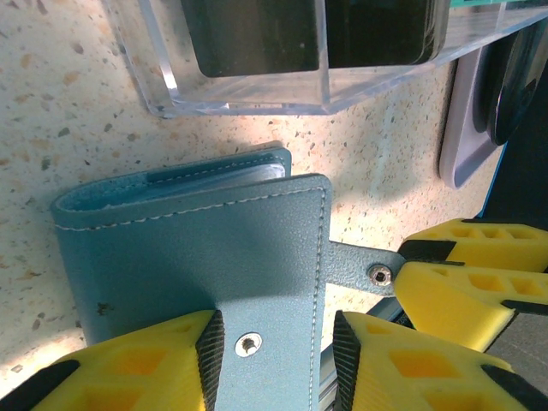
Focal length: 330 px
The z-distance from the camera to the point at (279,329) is 11 centimeters.
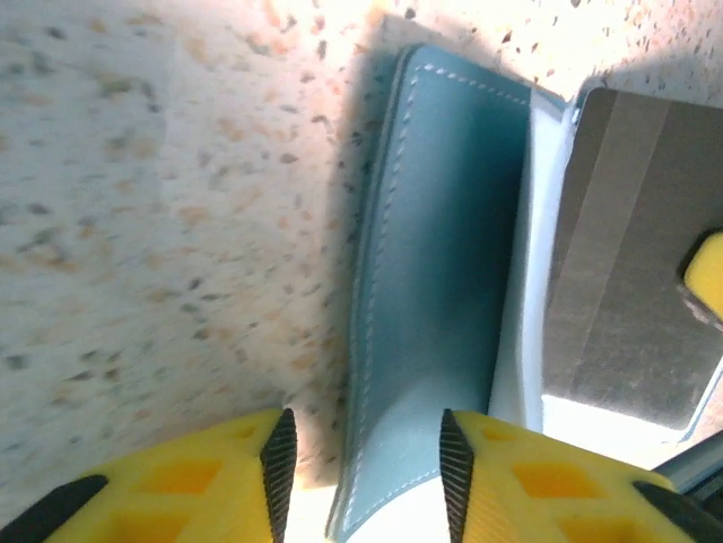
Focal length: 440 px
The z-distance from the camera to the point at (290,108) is 7 centimeters.
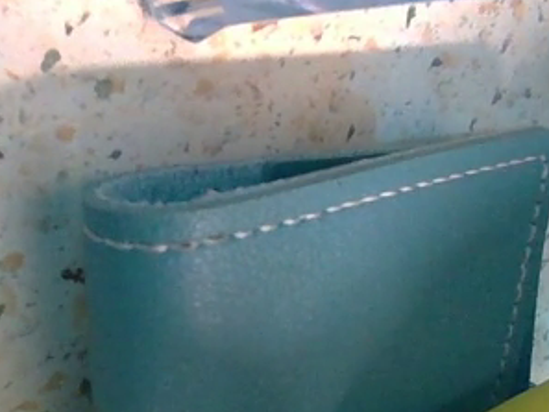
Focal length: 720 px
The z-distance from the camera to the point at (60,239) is 7 centimeters.
